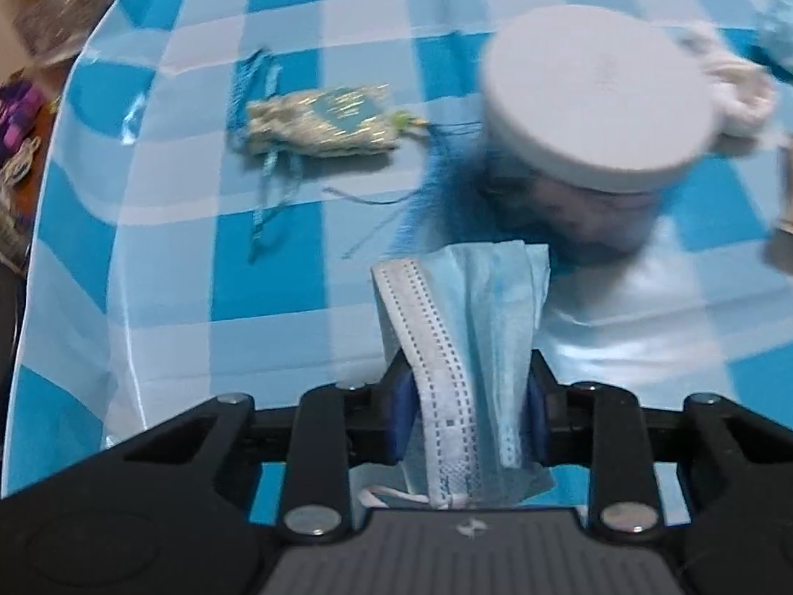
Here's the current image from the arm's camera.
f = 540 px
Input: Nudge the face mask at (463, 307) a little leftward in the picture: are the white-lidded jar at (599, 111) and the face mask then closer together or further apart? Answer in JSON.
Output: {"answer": "further apart"}
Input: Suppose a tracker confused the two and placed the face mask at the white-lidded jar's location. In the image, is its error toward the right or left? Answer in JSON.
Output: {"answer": "right"}
